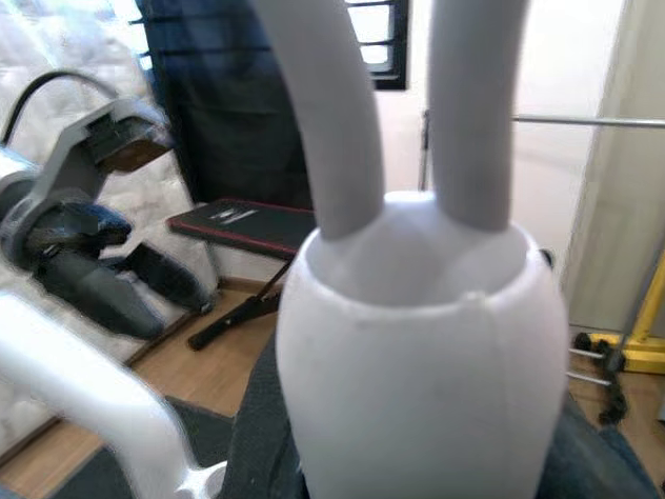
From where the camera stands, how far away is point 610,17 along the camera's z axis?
1000 millimetres

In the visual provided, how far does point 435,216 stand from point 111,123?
261mm

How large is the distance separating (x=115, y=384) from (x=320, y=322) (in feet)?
1.41

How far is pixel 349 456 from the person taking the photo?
0.06 meters

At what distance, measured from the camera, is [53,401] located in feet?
1.30

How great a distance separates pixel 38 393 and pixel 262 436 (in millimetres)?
424

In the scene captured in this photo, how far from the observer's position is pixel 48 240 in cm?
24.9

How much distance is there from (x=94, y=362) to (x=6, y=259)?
19.5cm

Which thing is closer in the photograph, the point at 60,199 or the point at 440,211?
the point at 440,211

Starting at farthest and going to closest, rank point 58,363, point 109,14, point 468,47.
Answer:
1. point 109,14
2. point 58,363
3. point 468,47

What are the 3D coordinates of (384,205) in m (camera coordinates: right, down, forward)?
(0.007, -0.006, 0.061)

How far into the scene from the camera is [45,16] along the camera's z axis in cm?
111.0

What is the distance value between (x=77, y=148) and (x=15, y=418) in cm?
131.1

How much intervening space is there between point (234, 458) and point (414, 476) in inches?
1.22

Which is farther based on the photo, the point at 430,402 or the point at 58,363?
the point at 58,363

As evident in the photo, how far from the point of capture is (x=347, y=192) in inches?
2.30

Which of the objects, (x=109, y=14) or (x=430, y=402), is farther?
(x=109, y=14)

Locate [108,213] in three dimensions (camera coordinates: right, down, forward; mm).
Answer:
(-144, -23, 273)

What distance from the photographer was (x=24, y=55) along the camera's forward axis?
3.541ft

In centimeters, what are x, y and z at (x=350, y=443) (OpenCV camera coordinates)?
(0.3, 2.7, 5.9)

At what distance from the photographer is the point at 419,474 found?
0.187ft

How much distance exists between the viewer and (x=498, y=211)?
59 millimetres

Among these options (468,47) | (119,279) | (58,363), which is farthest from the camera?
(58,363)
